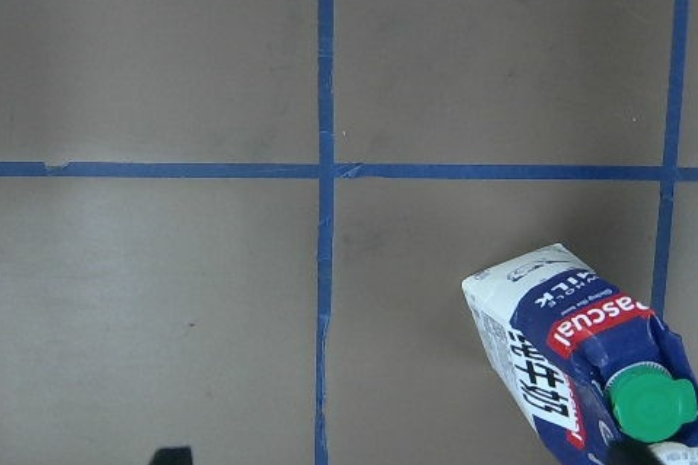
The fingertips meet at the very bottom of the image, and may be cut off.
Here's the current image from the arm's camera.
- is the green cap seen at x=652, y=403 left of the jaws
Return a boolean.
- false
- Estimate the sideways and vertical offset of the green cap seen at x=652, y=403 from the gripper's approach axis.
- The alignment correction needed for the green cap seen at x=652, y=403 in the gripper's own frame is 0.120 meters to the right and 0.035 meters down.
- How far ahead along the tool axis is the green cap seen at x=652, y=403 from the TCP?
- The fingertips would draw even with the green cap seen at x=652, y=403 after a forward move of 0.129 meters.
